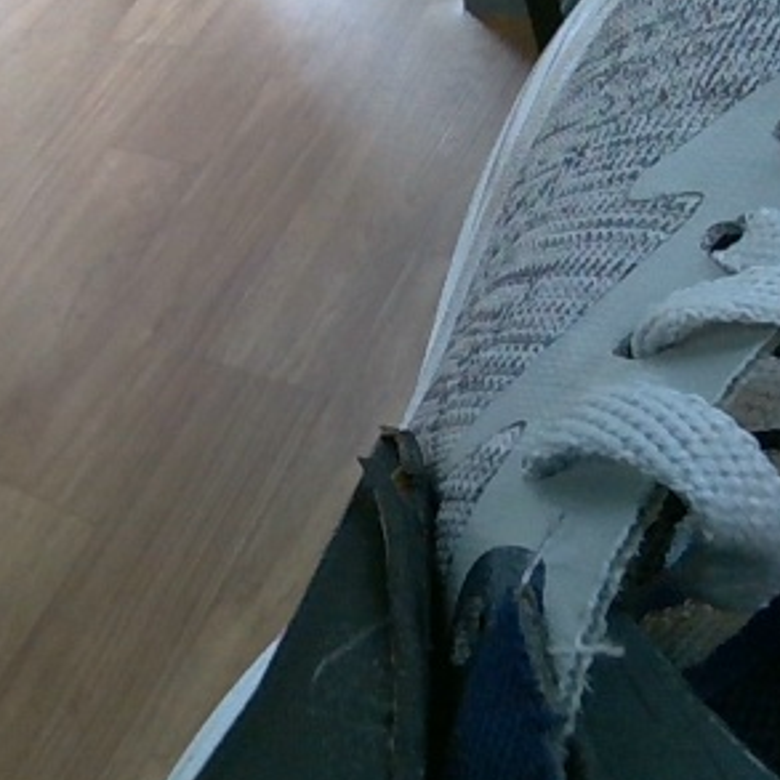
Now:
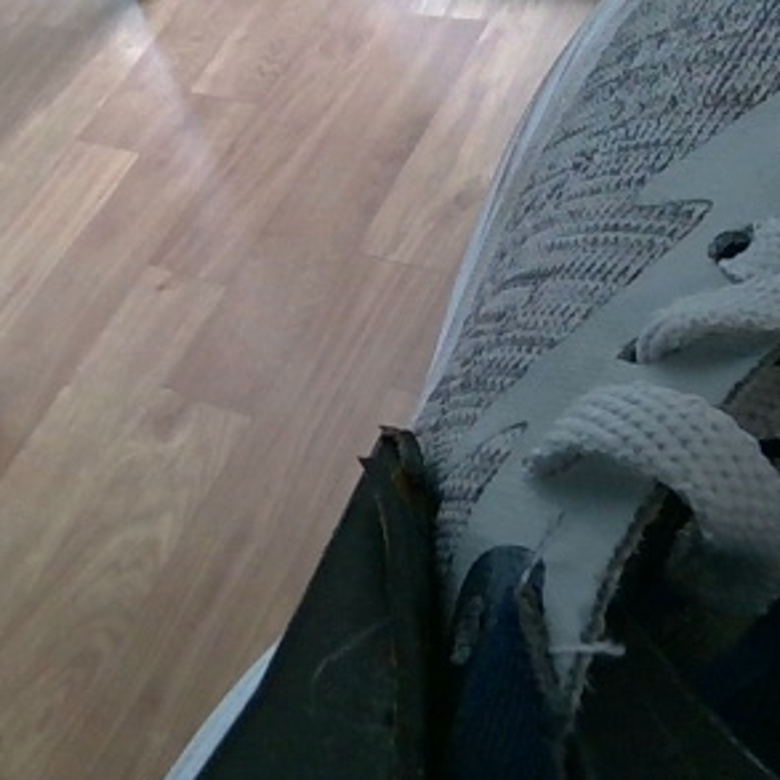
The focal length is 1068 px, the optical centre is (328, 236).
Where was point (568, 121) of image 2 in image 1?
moved
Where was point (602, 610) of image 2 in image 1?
on the gripper
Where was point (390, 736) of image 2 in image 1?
on the gripper
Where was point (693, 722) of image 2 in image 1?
on the gripper
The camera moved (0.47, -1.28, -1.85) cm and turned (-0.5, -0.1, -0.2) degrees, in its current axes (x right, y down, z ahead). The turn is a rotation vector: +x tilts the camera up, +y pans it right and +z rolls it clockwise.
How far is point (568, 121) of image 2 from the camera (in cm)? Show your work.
Same point in image 1: it moved, so can't triangulate
Estimated depth ≈ 12.2 cm
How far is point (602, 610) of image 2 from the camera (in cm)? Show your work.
Same point in image 1: it moves with the camera, so can't triangulate
Estimated depth ≈ 6.9 cm
